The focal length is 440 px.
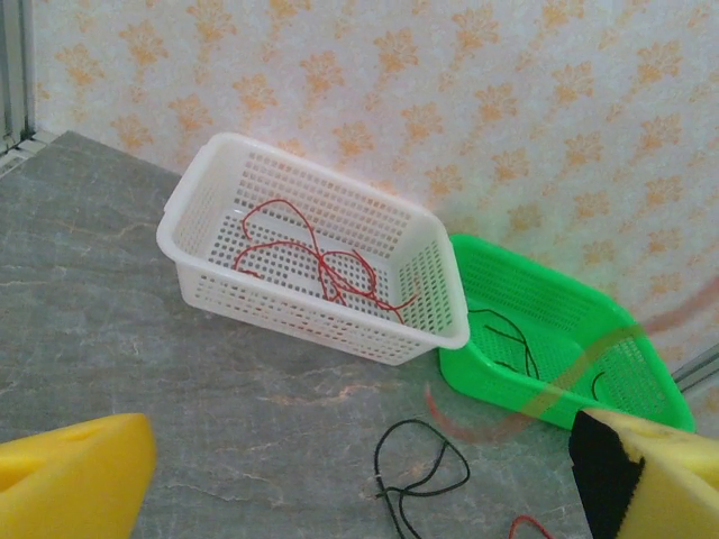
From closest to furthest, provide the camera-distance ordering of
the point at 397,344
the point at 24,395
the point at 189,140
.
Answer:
the point at 24,395 → the point at 397,344 → the point at 189,140

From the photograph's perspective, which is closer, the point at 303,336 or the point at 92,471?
the point at 92,471

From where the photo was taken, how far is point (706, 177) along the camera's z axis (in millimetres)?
608

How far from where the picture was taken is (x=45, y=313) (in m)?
0.419

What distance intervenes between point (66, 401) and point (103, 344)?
0.064m

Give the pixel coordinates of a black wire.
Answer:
(403, 491)

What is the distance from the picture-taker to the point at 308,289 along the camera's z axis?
585 millimetres

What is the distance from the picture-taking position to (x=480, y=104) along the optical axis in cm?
56.6

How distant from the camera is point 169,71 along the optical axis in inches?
22.13

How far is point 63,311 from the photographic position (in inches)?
16.86

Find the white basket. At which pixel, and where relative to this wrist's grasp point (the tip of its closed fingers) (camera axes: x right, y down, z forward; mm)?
(452, 335), offset (107, 37, 395)

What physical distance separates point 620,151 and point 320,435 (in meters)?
0.534

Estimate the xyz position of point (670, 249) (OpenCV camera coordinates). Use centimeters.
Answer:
(49.7, -3.3, 68.8)

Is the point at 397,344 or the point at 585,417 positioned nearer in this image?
the point at 585,417

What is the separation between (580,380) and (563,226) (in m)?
0.251

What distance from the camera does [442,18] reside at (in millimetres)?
506

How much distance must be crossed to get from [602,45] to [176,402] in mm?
609

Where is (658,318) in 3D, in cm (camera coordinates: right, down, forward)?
(54.3, 8.5, 78.0)

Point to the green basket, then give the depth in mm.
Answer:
(563,395), 510 mm

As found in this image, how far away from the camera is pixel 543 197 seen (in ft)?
2.112
